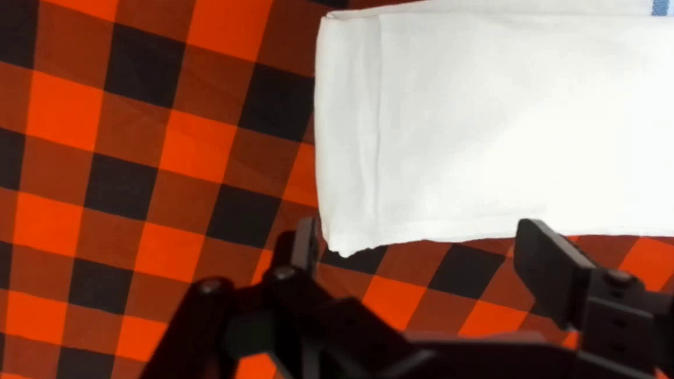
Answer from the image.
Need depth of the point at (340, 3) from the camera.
Roughly 243 millimetres
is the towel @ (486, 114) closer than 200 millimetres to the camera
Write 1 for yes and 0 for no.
0
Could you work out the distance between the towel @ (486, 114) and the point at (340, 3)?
Roughly 108 millimetres
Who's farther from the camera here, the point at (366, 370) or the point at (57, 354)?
The point at (57, 354)
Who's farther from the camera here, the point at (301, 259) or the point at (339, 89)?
The point at (339, 89)
